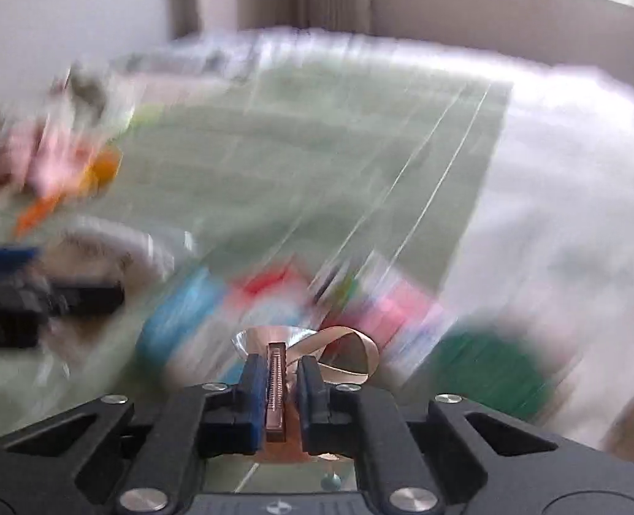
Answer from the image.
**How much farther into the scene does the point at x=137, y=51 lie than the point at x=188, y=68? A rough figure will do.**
400 mm

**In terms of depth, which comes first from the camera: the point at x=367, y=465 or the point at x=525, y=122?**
the point at x=367, y=465

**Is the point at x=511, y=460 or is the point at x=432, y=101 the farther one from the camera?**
the point at x=432, y=101

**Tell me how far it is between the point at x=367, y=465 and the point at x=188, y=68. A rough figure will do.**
1155 mm

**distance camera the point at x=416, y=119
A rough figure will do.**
707 mm

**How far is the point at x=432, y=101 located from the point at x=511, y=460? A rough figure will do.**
805 mm

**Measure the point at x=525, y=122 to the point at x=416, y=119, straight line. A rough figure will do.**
201 mm

